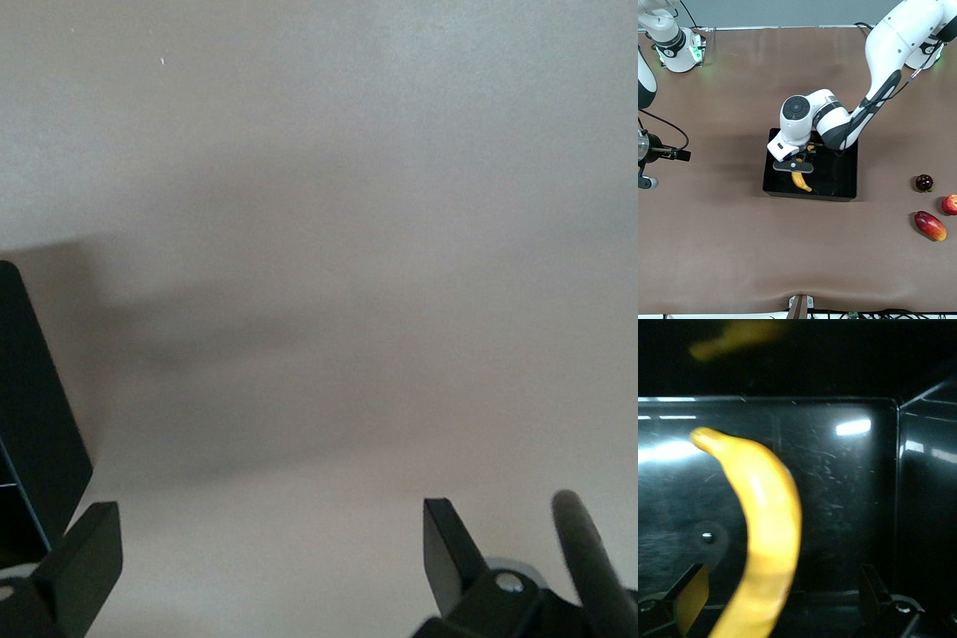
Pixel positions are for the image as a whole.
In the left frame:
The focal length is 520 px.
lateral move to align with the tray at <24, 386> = left: 8.1 inches
